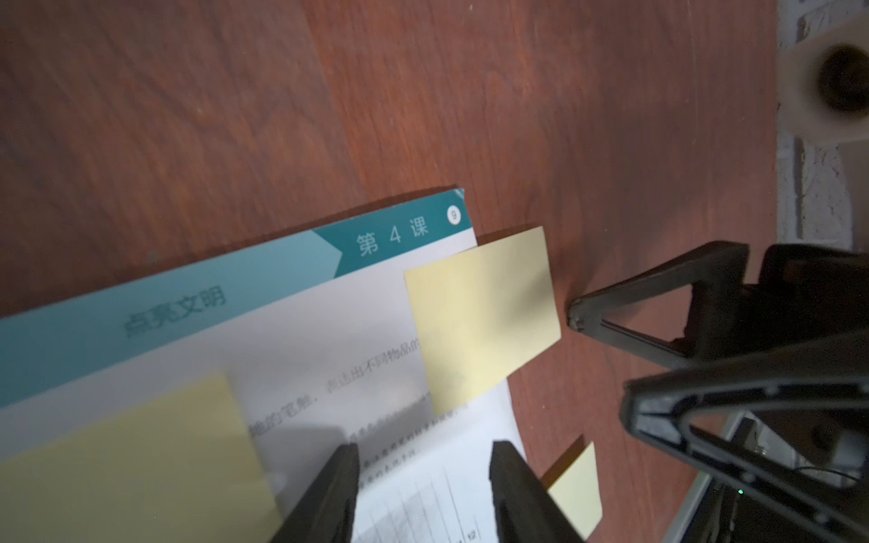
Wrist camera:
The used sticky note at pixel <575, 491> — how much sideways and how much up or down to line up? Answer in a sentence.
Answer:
Pointing the fingers straight at the used sticky note at pixel <575, 491> calls for a shift of 8.1 centimeters to the right and 9.0 centimeters down.
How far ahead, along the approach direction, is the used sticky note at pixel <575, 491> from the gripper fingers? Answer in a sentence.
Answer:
The fingertips would draw level with the used sticky note at pixel <575, 491> after a forward move of 3.8 centimeters.
